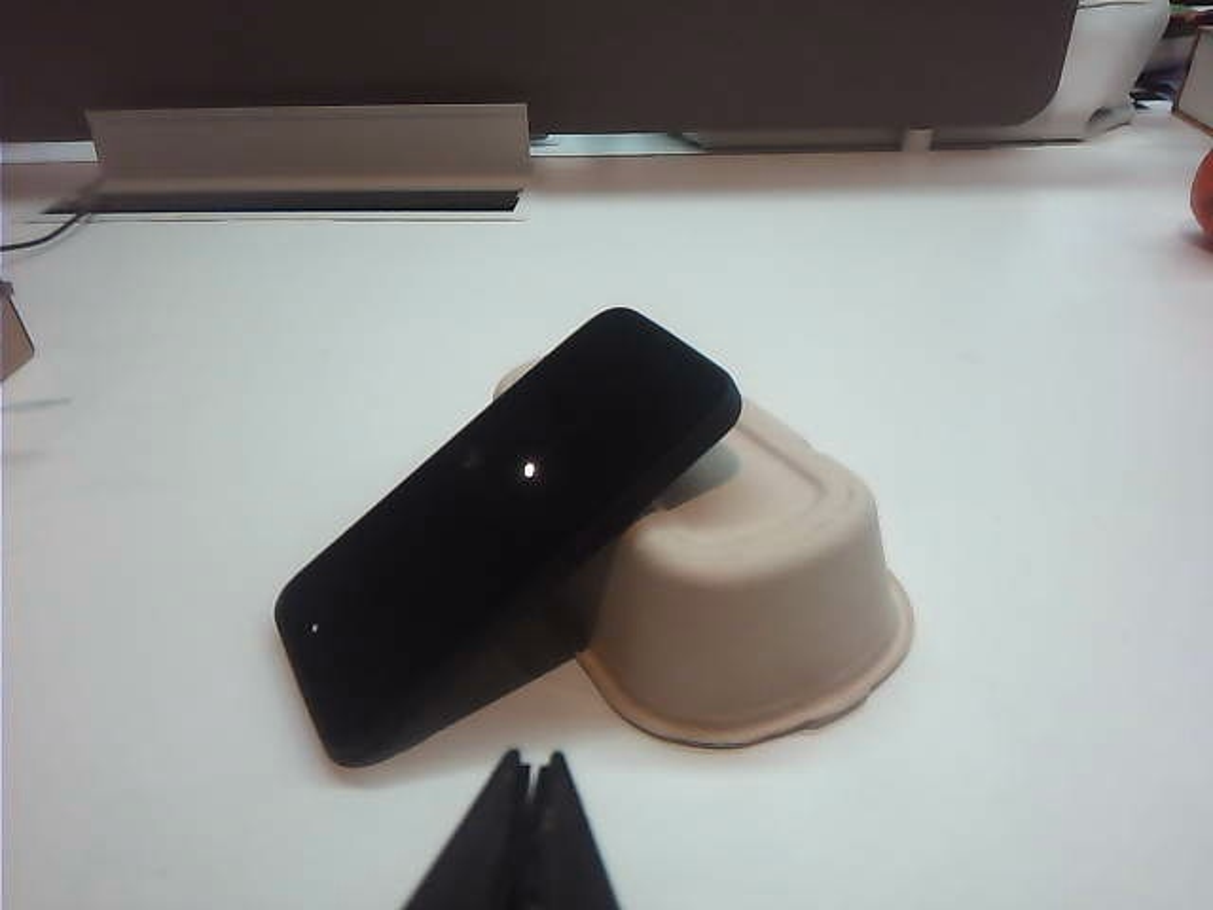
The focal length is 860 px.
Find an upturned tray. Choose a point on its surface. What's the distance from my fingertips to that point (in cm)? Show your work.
Where the fingertips would meet: at (536, 788), depth ≈ 9.6 cm
Upturned tray: at (759, 579), depth ≈ 24.1 cm
Ahead = object depth - fingertip depth = 24.1 - 9.6 = 14.5 cm
Right of the fingertips ≈ 4.9 cm
Down from the fingertips ≈ -0.2 cm
Distance = √(ahead² + right² + down²) = √(14.5² + 4.9² + (-0.2)²) = 15.3 cm
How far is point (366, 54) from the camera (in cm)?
69.4
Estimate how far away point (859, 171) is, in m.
0.692
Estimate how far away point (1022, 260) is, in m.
0.536
